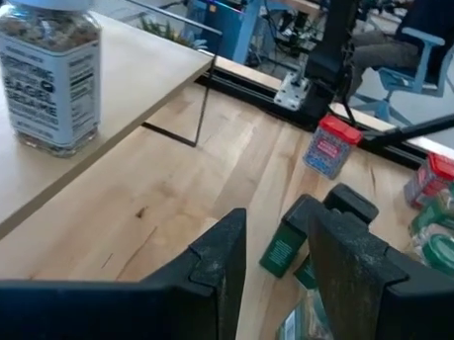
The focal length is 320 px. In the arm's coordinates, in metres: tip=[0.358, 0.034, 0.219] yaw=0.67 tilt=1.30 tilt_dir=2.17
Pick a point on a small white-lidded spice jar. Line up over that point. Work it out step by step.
Small white-lidded spice jar: pixel (47, 30)
Where the gripper would land: below the image
Error right in the image ≈ -0.122 m
Error up in the image ≈ 0.103 m
Image right, in the arm's axes = (cos(yaw), sin(yaw)) = (cos(0.67), sin(0.67)) = (0.784, 0.621)
Image up, in the arm's axes = (-sin(yaw), cos(yaw)) = (-0.621, 0.784)
Move = error right * image right + error up * image up = -0.122 * (0.784, 0.621) + 0.103 * (-0.621, 0.784) = (-0.160, 0.005) m
New position = tip + move = (0.358, 0.034) + (-0.160, 0.005) = (0.198, 0.039) m
Distance to move = sqrt((-0.160)^2 + 0.005^2) = 0.160 m
Already lined up (within 0.02 m)? 0.160 >= 0.02, so no
